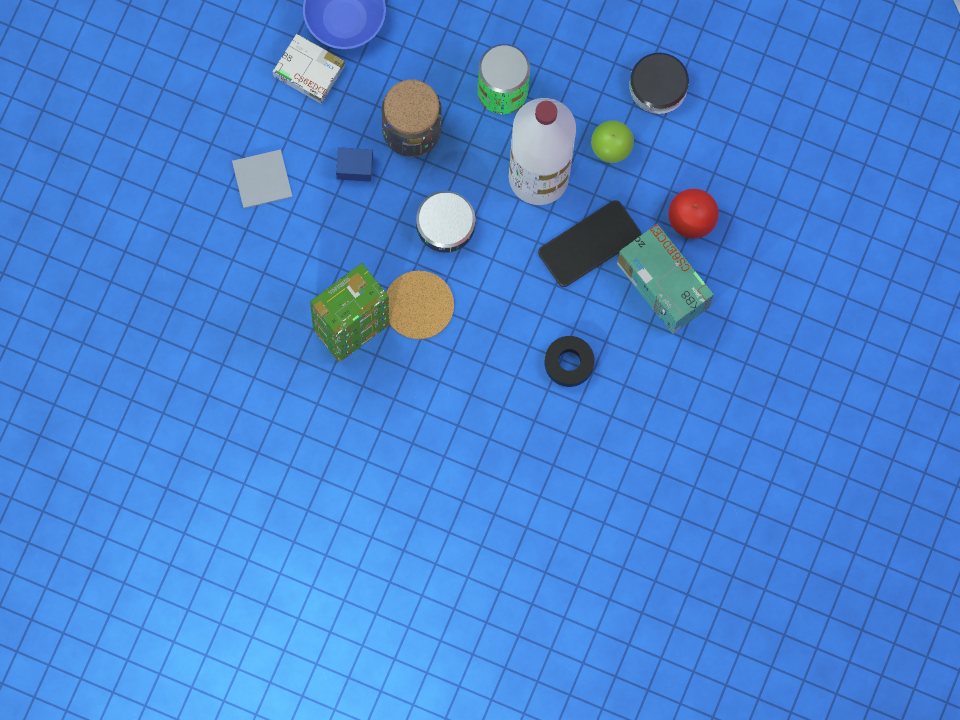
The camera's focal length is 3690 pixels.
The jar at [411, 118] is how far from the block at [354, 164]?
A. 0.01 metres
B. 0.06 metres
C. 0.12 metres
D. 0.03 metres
C.
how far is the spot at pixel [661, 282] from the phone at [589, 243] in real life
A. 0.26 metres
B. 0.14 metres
B.
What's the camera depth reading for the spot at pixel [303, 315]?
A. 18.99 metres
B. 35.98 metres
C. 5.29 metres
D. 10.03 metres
C.
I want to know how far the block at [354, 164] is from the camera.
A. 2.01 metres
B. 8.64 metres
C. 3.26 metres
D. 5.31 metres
D.
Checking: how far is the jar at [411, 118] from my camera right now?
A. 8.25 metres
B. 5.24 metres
B.
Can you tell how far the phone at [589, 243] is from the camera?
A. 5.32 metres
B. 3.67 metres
A.
